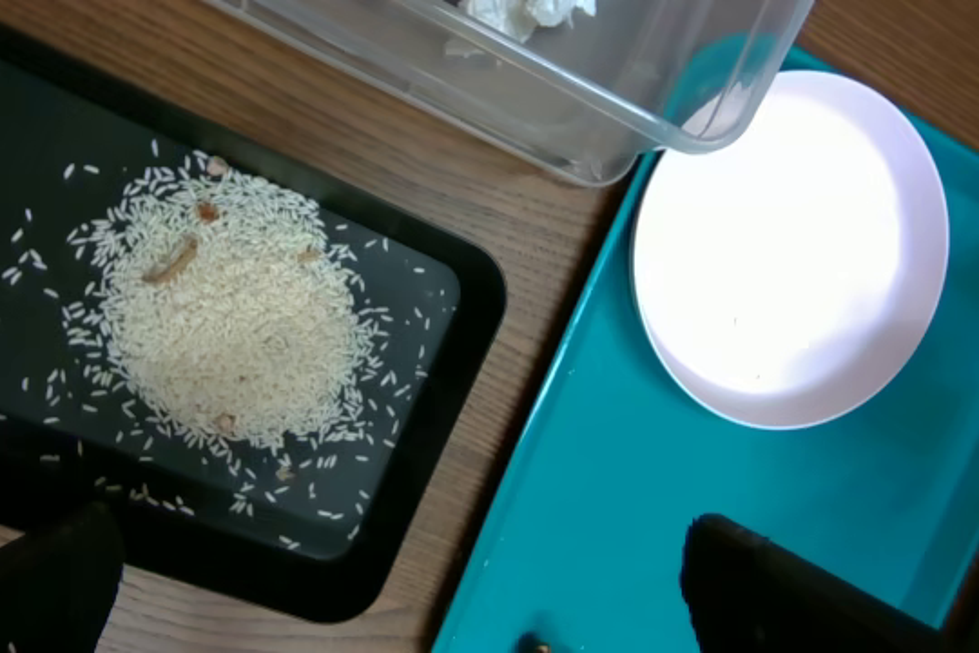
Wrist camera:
Is the white plate at (791, 243) positioned to the left of the end effector?
no

Which is it in the photo: is the white plate at (791, 243) to the left or to the right of the brown scrap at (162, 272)?
right

Would 20 centimeters of travel straight ahead put the fingertips further forward than the white plate at (791, 243)?
no

